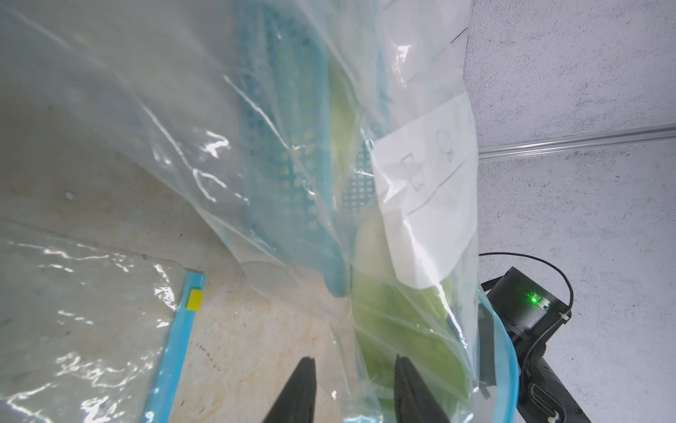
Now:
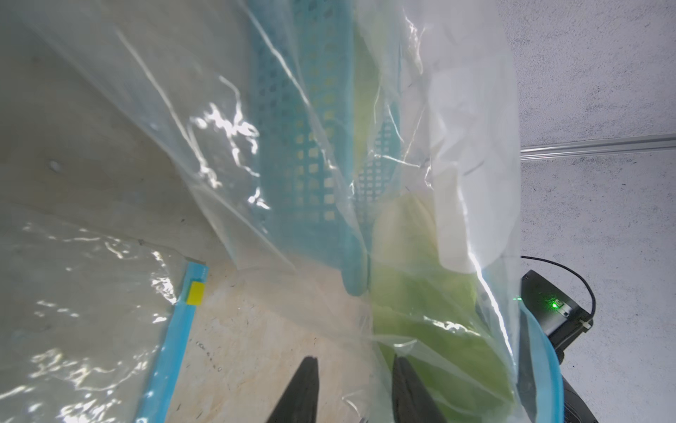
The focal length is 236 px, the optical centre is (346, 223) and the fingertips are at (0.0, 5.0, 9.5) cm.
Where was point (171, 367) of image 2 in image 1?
[174, 367]
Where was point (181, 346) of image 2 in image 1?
[183, 347]
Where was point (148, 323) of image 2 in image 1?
[152, 328]
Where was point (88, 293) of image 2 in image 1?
[100, 303]
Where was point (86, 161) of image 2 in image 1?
[94, 190]
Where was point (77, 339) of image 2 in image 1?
[92, 342]
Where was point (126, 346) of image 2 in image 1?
[134, 348]
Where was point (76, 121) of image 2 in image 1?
[84, 157]
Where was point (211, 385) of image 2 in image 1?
[212, 382]
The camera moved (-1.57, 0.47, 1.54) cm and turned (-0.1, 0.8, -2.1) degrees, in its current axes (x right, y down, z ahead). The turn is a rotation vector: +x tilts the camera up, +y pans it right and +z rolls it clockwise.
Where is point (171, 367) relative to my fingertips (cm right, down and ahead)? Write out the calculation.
In image 1: (174, 367)
Lens distortion: small
Corrected for the turn = (174, 367) rotated by (0.1, -0.8, 2.1) degrees = (164, 361)
Parallax in x = 164 − 171 = -7 px, too small to triangulate
Depth by eye ≈ 14.0 cm
Right of the camera ≈ -10.4 cm
Down from the camera ≈ 8.0 cm
From the fingertips = (right, down, depth) − fingertips = (-10.4, 8.0, 14.0) − (0.0, 5.0, 9.5) = (-10.4, 3.0, 4.5) cm
Between the fingers? no
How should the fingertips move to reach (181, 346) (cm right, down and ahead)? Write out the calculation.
In image 1: (183, 347)
Lens distortion: small
Corrected for the turn = (183, 347) rotated by (0.1, -0.8, 2.1) degrees = (174, 342)
Parallax in x = 174 − 181 = -7 px, too small to triangulate
Depth by eye ≈ 14.5 cm
Right of the camera ≈ -10.2 cm
Down from the camera ≈ 7.0 cm
From the fingertips = (right, down, depth) − fingertips = (-10.2, 7.0, 14.5) − (0.0, 5.0, 9.5) = (-10.2, 2.0, 5.0) cm
Between the fingers? no
